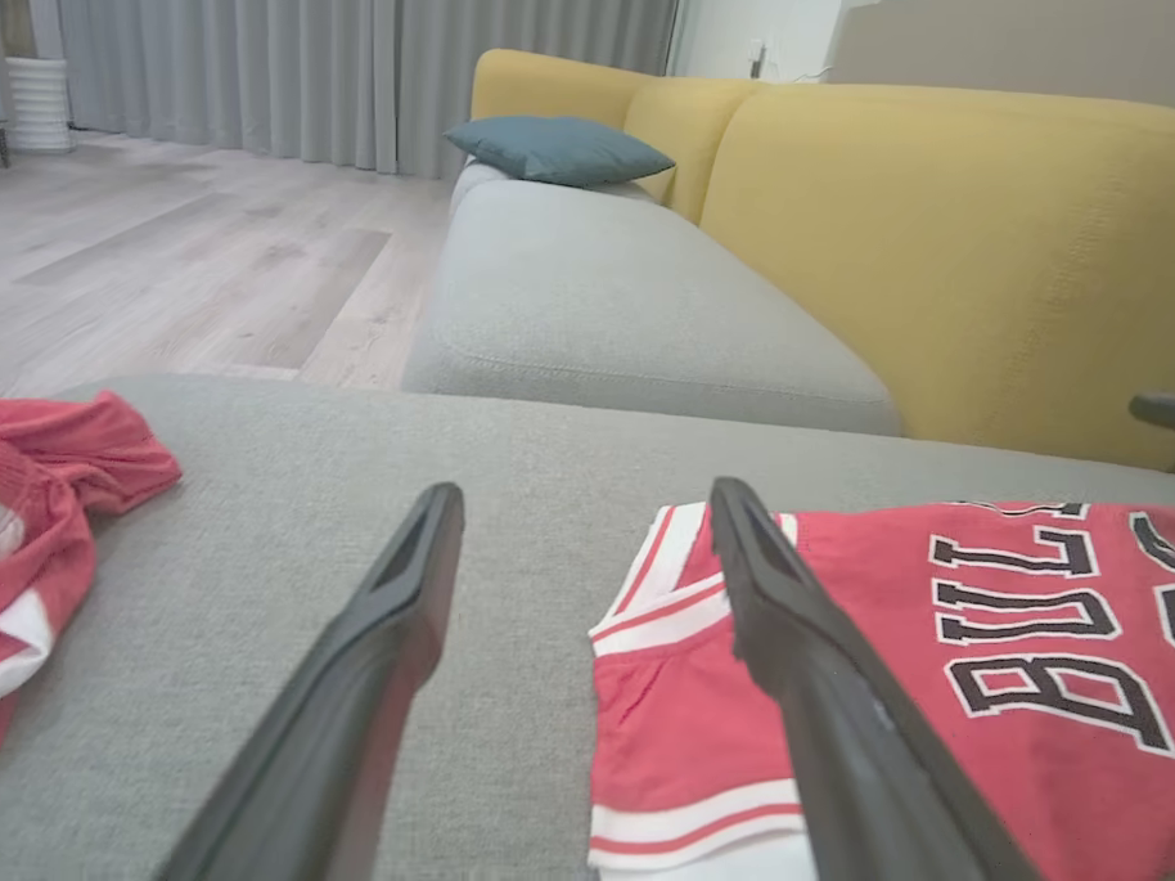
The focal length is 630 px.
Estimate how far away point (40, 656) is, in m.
0.20
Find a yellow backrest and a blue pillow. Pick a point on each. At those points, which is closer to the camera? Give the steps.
Yellow backrest: pixel (1036, 246), depth ~ 61.3 cm
Blue pillow: pixel (574, 152), depth ~ 160.3 cm
Comparison: 61.3 < 160.3
Answer: yellow backrest
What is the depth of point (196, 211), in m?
2.12
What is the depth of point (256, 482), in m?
0.32
